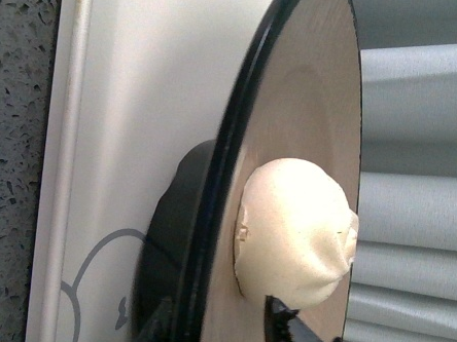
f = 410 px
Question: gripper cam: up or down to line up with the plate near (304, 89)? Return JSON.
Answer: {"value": "up"}

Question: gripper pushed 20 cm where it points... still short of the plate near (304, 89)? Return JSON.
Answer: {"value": false}

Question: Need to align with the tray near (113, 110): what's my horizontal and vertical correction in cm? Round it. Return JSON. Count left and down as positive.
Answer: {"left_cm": 3, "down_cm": -4}

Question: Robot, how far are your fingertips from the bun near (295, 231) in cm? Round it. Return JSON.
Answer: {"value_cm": 5}

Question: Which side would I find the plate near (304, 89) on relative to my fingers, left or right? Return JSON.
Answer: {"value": "right"}

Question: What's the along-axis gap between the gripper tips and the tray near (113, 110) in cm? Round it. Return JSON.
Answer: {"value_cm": 5}

